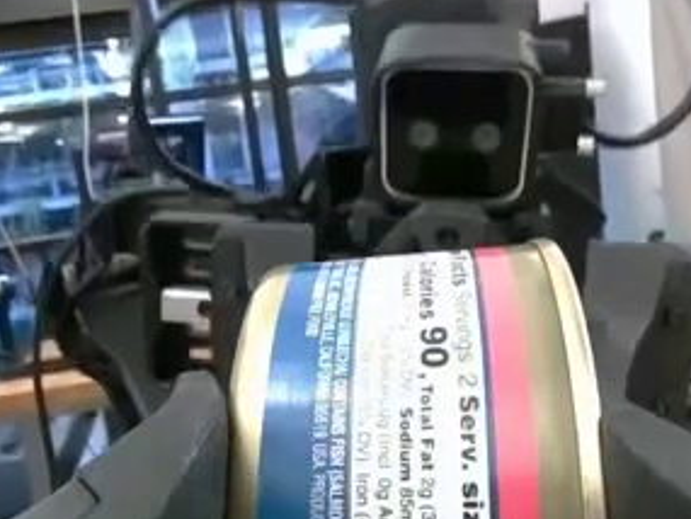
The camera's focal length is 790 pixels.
The distance between the lens and the point at [602, 23] is 364.4 centimetres.
The distance between the lens and the point at [675, 37] is 277.1 centimetres.
The distance between the lens and the point at [629, 478] is 7.9 centimetres.
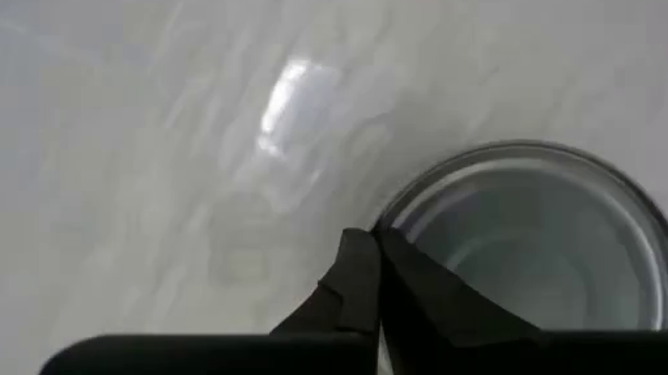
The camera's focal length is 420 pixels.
The distance between the lens and the point at [583, 335] is 3.6 centimetres.
The distance between the lens and the point at [1, 51] is 12.3 centimetres.
The distance between the lens and the point at [534, 46] is 11.9 centimetres.
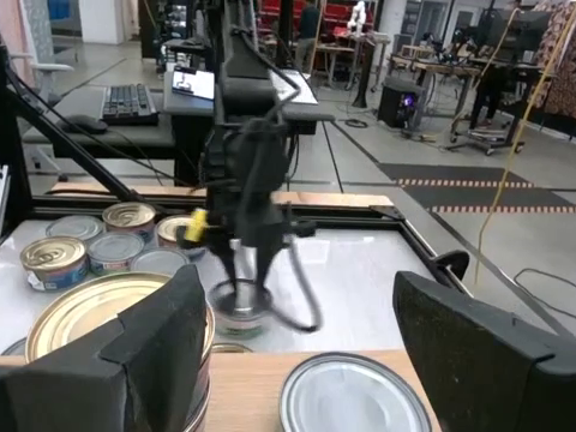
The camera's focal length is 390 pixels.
The distance between the lens and the point at [437, 149] is 481.3 centimetres.
The distance between the lens and the point at [271, 133] is 42.1 centimetres.
The distance between the lens and the point at [453, 149] is 488.4 centimetres.
